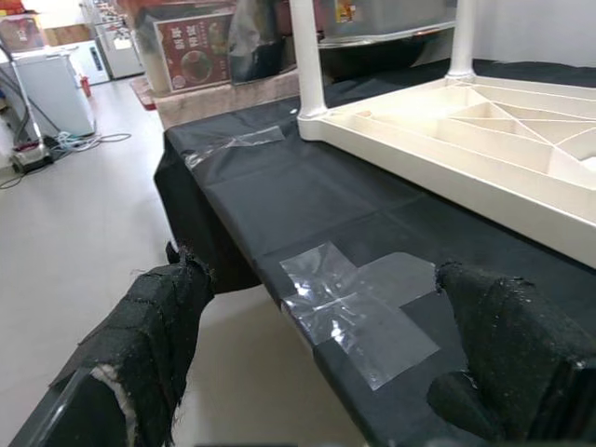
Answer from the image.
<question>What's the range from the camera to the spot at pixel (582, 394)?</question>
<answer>approximately 6.1 cm</answer>
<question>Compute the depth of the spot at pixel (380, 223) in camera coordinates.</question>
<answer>approximately 39.8 cm</answer>
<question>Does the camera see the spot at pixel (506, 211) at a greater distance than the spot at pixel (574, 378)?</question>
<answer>yes</answer>
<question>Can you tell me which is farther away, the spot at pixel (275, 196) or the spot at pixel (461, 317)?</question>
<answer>the spot at pixel (275, 196)</answer>
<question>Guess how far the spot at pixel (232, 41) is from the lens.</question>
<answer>approximately 115.1 cm</answer>
